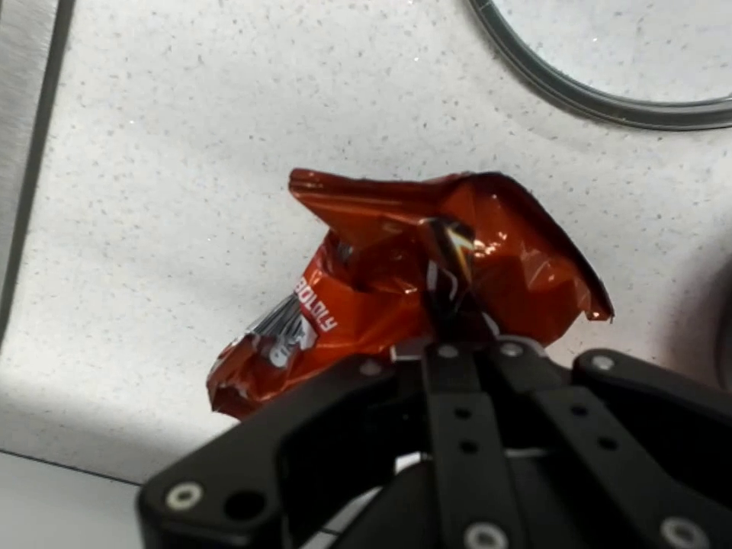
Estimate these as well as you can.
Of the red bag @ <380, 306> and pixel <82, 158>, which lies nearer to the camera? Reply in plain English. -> It's the red bag @ <380, 306>.
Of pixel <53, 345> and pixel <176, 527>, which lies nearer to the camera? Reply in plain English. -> It's pixel <176, 527>.
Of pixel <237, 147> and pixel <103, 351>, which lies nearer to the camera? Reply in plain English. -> It's pixel <237, 147>.
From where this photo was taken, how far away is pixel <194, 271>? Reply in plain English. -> Estimated at 334mm.
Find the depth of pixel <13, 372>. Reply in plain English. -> 374mm from the camera.
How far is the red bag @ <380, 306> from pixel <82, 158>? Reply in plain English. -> That's roughly 216mm.
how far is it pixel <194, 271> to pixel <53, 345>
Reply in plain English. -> About 117mm apart.
